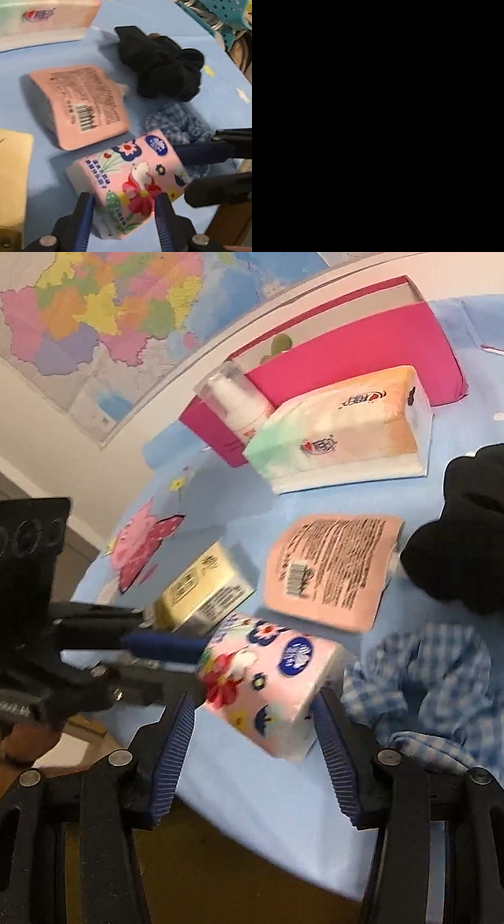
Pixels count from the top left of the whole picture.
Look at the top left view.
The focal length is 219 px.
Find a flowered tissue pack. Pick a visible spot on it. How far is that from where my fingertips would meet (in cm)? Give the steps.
Where the fingertips would meet: pixel (122, 203), depth ≈ 13.1 cm
Flowered tissue pack: pixel (131, 183), depth ≈ 13.0 cm
Forward = object depth - fingertip depth = 13.0 - 13.1 = -0.1 cm
Right of the fingertips ≈ 0.6 cm
Down from the fingertips ≈ -1.2 cm
Total distance = √(forward² + right² + down²) = √((-0.1)² + 0.6² + (-1.2)²) = 1.3 cm
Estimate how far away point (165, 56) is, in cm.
19.5
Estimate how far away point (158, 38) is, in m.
0.227
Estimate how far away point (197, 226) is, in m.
0.178
